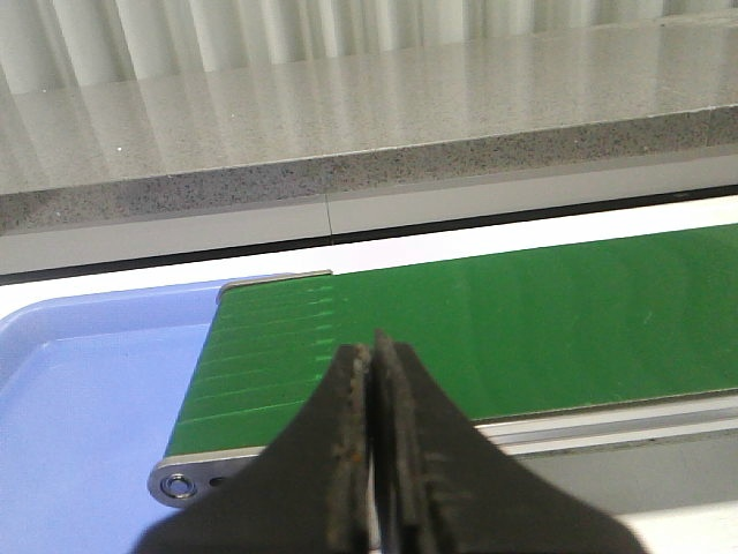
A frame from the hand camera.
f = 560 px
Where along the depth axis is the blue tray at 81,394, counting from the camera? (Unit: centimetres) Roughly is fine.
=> The camera is 41 cm from the blue tray at 81,394.
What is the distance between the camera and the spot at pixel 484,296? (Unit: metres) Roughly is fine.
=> It's roughly 0.34 m from the lens.
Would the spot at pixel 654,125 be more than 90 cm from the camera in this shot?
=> no
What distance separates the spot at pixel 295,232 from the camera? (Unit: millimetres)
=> The depth is 586 mm.
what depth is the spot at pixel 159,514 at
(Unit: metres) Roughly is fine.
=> Approximately 0.31 m.
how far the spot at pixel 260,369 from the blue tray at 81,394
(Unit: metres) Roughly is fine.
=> That's roughly 0.19 m.
